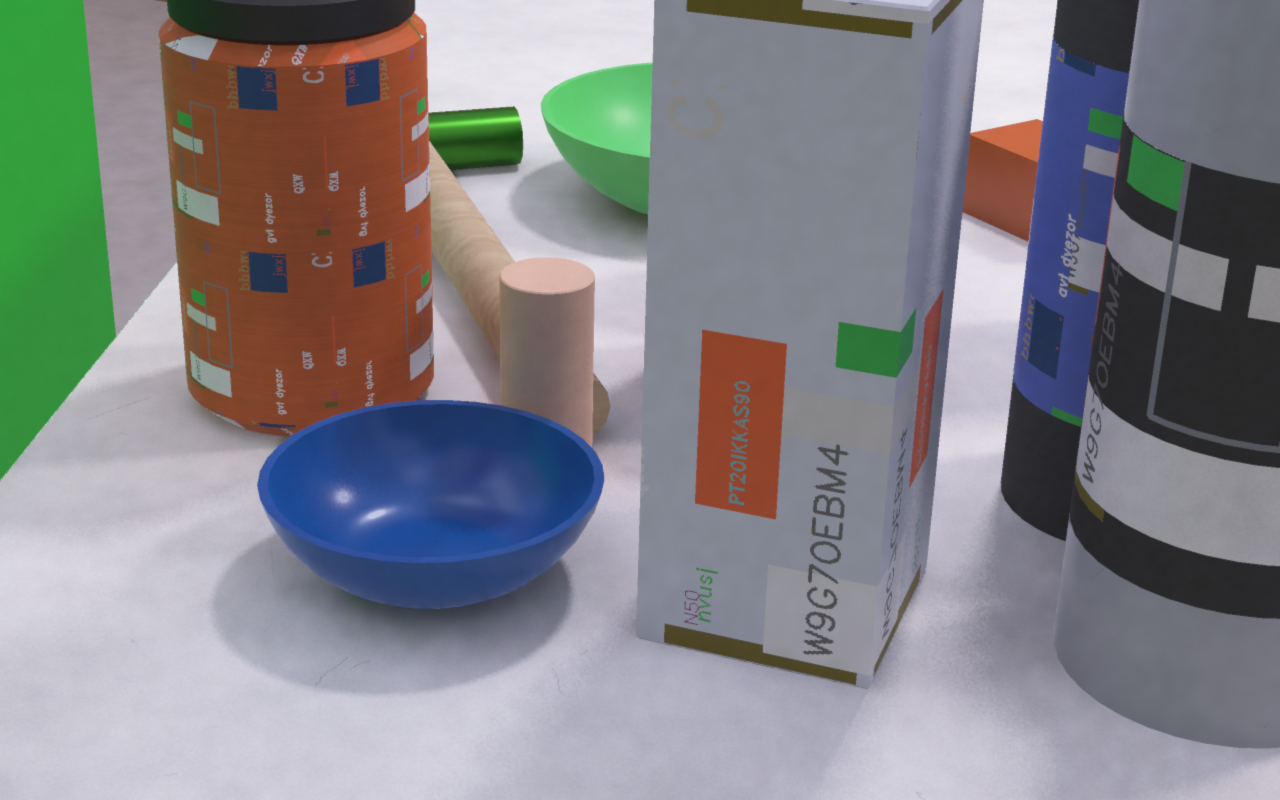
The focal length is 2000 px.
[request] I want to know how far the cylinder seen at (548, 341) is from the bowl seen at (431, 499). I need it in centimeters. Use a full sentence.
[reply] The cylinder seen at (548, 341) and the bowl seen at (431, 499) sit about 6.2 centimetres from each other.
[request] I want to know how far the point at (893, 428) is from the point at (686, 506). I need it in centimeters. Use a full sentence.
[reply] The point at (893, 428) and the point at (686, 506) sit about 6.4 centimetres from each other.
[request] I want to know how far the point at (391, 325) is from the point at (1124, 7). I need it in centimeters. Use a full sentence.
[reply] The point at (391, 325) and the point at (1124, 7) sit about 25.8 centimetres from each other.
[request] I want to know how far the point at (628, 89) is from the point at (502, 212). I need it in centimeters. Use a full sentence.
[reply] The point at (628, 89) and the point at (502, 212) sit about 10.1 centimetres from each other.
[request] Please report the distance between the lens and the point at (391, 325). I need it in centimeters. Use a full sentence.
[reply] As far as I can tell, the point at (391, 325) is 66.5 centimetres from the camera.
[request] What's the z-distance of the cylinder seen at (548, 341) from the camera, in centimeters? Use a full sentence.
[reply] The camera is separated from the cylinder seen at (548, 341) by 61.7 centimetres.
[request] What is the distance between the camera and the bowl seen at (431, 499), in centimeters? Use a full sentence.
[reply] From where the picture was taken, the bowl seen at (431, 499) is about 62.3 centimetres away.
